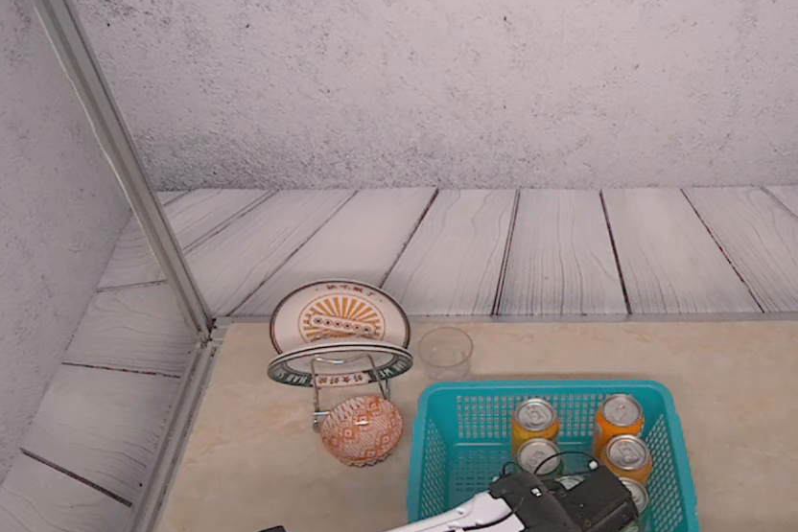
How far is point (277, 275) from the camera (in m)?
1.21
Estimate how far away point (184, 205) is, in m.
1.10
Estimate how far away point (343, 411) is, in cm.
105.9
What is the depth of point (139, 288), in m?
1.09
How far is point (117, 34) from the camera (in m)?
0.90
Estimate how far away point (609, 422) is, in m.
0.96
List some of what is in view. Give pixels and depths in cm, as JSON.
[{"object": "upright plate with sunburst", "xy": [324, 311], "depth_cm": 103.1}, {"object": "clear drinking glass", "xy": [446, 351], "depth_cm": 113.5}, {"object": "metal wire plate rack", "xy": [313, 373], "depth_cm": 102.7}, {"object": "orange patterned bowl", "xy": [362, 431], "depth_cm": 107.7}, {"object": "green rimmed flat plate", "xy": [332, 364], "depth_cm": 100.7}]
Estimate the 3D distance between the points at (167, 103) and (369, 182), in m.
0.28
